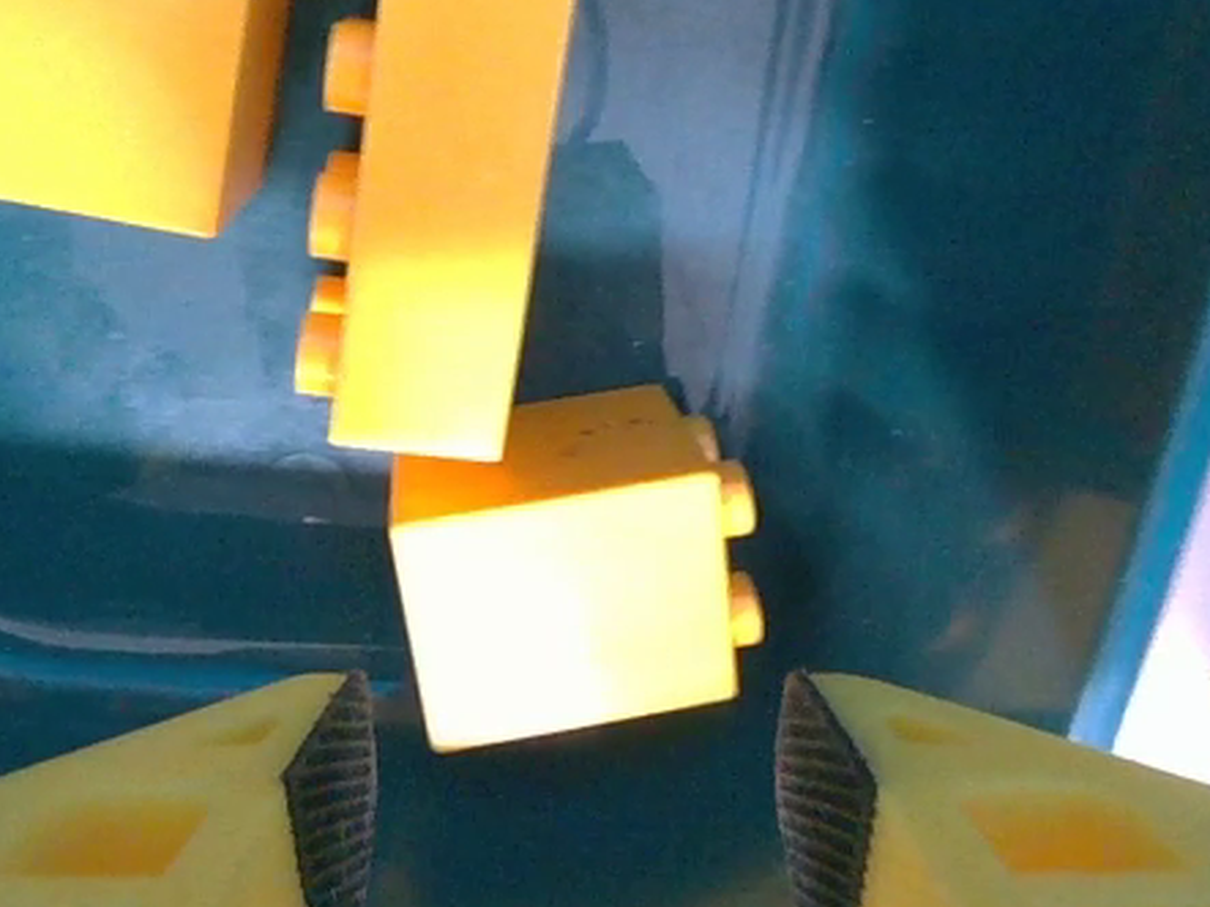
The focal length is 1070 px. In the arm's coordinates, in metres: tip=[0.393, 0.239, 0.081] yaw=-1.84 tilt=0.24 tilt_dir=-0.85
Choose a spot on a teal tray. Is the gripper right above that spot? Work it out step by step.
Teal tray: at (995, 75)
Where the gripper would land: (538, 559)
Error right in the image ≈ 0.051 m
Error up in the image ≈ 0.055 m
Image right, in the arm's axes = (cos(yaw), sin(yaw)) = (cos(-1.84), sin(-1.84)) = (-0.266, -0.964)
Image up, in the arm's axes = (-sin(yaw), cos(yaw)) = (0.964, -0.266)
Move = error right × image right + error up × image up = 0.051 × (-0.266, -0.964) + 0.055 × (0.964, -0.266) = (0.039, -0.064) m
Goal = tip + move = (0.393, 0.239) + (0.039, -0.064) = (0.432, 0.175) m
Distance to move = √(0.039² + (-0.064)²) = 0.075 m
Lined up (within 0.02 m)? 0.075 ≥ 0.02, so no
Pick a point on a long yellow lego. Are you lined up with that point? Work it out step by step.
Long yellow lego: at (449, 143)
Where the gripper would land: (538, 559)
Error right in the image ≈ -0.008 m
Error up in the image ≈ 0.049 m
Image right, in the arm's axes = (cos(yaw), sin(yaw)) = (cos(-1.84), sin(-1.84)) = (-0.266, -0.964)
Image up, in the arm's axes = (-sin(yaw), cos(yaw)) = (0.964, -0.266)
Move = error right × image right + error up × image up = -0.008 × (-0.266, -0.964) + 0.049 × (0.964, -0.266) = (0.049, -0.005) m
Goal = tip + move = (0.393, 0.239) + (0.049, -0.005) = (0.442, 0.234) m
Distance to move = √(0.049² + (-0.005)²) = 0.049 m
Lined up (within 0.02 m)? 0.049 ≥ 0.02, so no
